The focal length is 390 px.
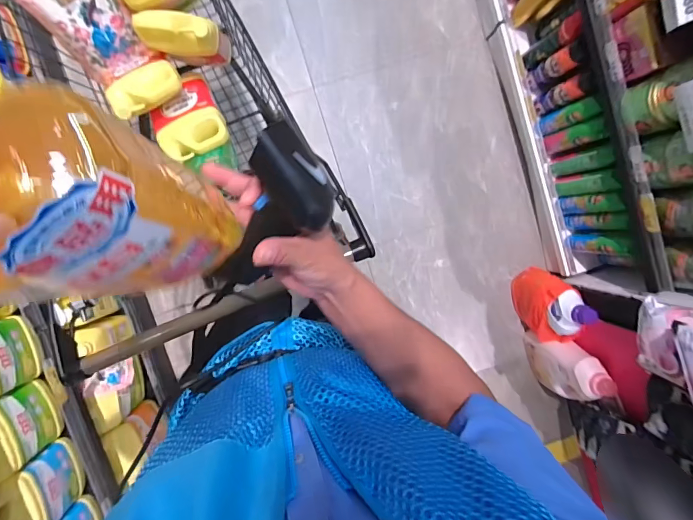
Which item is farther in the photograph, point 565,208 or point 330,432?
point 565,208

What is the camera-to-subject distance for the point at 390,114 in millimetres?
1335

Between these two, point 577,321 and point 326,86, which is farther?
point 326,86

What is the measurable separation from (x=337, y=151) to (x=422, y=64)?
0.397m

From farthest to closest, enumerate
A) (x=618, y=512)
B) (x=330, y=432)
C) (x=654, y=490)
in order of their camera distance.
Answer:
(x=618, y=512)
(x=654, y=490)
(x=330, y=432)

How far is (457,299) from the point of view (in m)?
1.422

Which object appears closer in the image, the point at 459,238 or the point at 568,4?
the point at 568,4

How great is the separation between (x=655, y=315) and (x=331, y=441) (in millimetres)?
944

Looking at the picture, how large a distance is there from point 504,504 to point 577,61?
116.3cm

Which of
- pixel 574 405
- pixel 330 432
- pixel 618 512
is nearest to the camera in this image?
pixel 330 432

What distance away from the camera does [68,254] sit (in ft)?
0.508

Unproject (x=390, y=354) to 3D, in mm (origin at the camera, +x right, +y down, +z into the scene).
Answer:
(48, 103, 423)

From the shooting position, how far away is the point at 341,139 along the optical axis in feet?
4.396

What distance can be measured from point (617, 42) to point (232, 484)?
1.151m

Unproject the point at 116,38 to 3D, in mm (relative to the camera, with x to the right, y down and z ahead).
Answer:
(-453, -435, 766)

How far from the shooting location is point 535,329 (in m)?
1.331

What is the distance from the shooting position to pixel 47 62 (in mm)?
1116

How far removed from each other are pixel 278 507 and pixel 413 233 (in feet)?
3.967

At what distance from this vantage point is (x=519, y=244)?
4.692 feet

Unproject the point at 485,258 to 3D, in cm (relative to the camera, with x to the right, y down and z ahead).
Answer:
(50.8, -0.6, 142.2)

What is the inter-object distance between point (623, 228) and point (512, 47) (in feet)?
2.148

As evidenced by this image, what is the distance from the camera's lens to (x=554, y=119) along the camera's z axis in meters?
1.145

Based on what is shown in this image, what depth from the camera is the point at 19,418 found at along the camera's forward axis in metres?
0.774
